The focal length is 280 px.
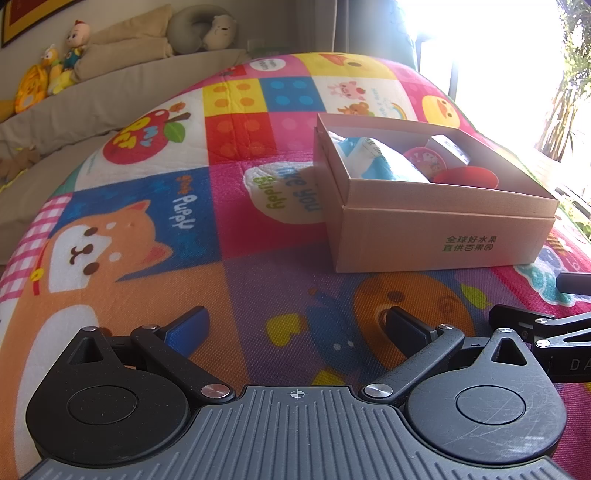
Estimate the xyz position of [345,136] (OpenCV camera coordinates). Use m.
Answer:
(0.058, -0.129, 0.309)

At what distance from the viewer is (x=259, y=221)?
0.794 ft

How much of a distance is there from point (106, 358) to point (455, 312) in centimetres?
19.1

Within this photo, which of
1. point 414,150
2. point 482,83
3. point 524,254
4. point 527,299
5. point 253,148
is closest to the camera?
point 527,299

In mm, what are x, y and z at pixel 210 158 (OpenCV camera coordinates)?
(-117, -116, 354)

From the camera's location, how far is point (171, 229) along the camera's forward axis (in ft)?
0.758

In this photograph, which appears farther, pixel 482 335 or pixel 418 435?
pixel 482 335

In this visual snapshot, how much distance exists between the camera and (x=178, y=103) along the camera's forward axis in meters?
0.386

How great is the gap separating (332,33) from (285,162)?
25.10 inches

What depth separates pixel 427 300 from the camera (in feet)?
0.554

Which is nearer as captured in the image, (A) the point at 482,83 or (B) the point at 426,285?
(B) the point at 426,285

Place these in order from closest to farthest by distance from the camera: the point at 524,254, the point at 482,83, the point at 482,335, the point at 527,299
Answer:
1. the point at 482,335
2. the point at 527,299
3. the point at 524,254
4. the point at 482,83

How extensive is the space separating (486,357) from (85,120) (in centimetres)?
138.0

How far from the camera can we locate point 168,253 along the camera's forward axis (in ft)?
0.675

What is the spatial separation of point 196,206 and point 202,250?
7.4 cm

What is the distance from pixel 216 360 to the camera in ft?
0.445

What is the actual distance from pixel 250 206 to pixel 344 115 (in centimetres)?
15.6

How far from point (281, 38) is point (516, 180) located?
50.62 inches

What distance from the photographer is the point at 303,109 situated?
1.379 ft

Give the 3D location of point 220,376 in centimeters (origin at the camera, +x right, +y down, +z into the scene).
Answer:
(-3.9, 6.9, 12.8)

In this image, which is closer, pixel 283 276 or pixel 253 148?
pixel 283 276

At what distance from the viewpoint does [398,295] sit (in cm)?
17.3

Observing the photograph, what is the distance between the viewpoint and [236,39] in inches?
40.31
